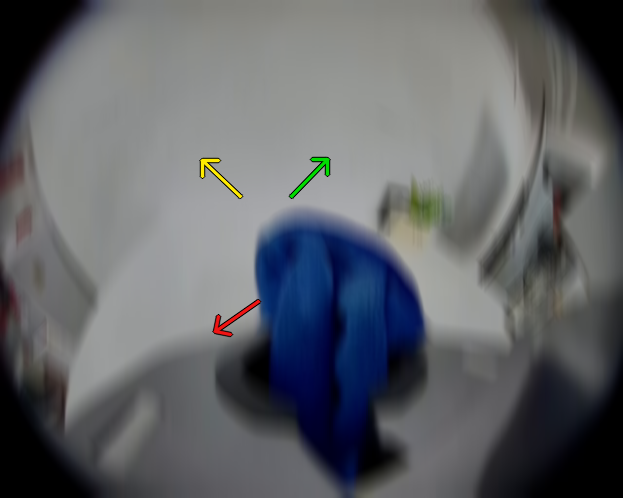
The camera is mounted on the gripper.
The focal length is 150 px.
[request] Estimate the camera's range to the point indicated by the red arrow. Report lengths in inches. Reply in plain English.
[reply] Its depth is about 5.4 in.
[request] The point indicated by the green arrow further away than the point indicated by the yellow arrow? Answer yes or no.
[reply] Yes.
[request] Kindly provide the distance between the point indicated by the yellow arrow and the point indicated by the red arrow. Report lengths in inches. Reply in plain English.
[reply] Around 13.1 in, point to point.
